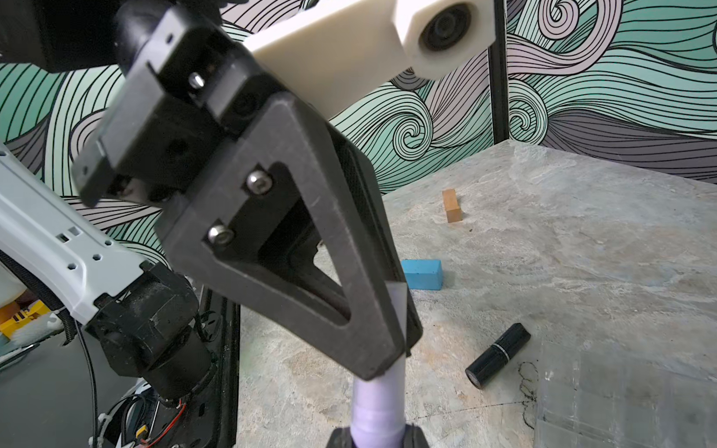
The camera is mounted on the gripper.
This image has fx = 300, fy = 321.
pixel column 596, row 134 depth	0.51m
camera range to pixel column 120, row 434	0.32m
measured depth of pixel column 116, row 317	0.28m
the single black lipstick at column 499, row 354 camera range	0.26m
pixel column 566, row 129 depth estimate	0.56m
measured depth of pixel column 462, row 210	0.44m
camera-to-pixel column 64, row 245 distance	0.27m
